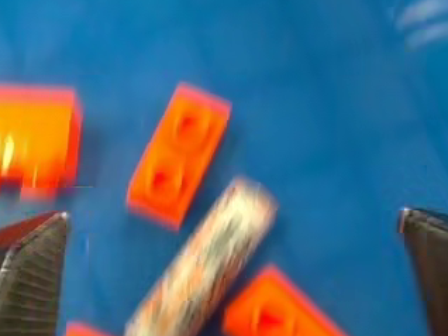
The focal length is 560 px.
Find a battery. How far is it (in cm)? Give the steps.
Location: (164, 325)
Edges: (177, 256), (224, 290)
Size in pixels = √((224 − 177)² + (290 − 256)²) = 58 px
Actual size ≈ 1.4 cm
Depth = focal length × actual size / size in pixels = 560 × 1.4 / 58 = 13.5 cm
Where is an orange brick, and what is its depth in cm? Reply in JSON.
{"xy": [274, 322], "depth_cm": 13.4}
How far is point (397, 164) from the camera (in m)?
0.151
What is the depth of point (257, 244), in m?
0.146
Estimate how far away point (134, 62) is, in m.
0.157
